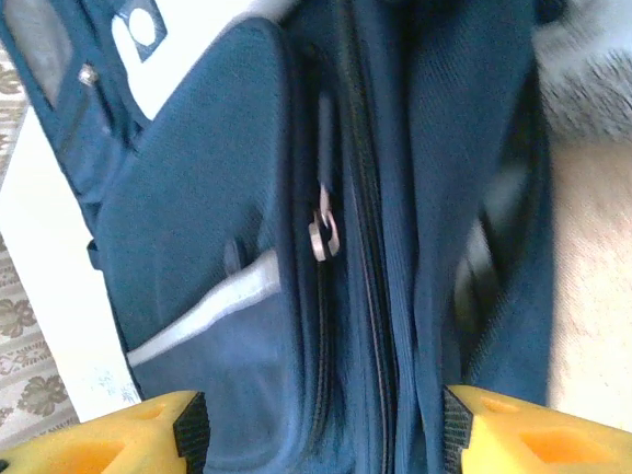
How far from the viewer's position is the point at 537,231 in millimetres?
155

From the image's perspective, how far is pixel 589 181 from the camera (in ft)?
0.485

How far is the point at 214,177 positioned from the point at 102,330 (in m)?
0.394

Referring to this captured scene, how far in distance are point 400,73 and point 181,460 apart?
4.15 inches

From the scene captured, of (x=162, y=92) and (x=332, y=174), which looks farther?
(x=162, y=92)

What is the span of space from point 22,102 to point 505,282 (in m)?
0.589

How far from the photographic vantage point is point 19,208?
58.5 centimetres

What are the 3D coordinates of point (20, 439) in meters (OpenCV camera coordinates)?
(-0.471, 0.322, 0.667)

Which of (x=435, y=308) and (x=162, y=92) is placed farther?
(x=162, y=92)

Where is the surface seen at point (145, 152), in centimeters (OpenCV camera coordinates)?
(-8.6, -4.2, 21.4)

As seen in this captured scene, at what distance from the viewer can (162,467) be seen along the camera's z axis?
69 mm

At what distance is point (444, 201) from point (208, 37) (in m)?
0.122

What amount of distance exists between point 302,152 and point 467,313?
0.086 meters

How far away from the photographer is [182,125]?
188 mm

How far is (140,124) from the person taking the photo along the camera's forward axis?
21.9 cm

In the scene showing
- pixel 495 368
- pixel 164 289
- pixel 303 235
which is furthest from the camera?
pixel 164 289

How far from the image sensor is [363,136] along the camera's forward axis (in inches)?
4.81

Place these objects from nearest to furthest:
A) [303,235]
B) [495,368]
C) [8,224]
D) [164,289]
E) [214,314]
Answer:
[303,235], [495,368], [214,314], [164,289], [8,224]

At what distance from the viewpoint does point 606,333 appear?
0.512ft

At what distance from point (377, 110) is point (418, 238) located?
0.037 m

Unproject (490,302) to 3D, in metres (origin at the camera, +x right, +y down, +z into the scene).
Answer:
(0.066, 0.025, 0.160)

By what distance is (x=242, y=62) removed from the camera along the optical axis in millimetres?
151

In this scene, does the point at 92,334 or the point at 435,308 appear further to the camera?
the point at 92,334
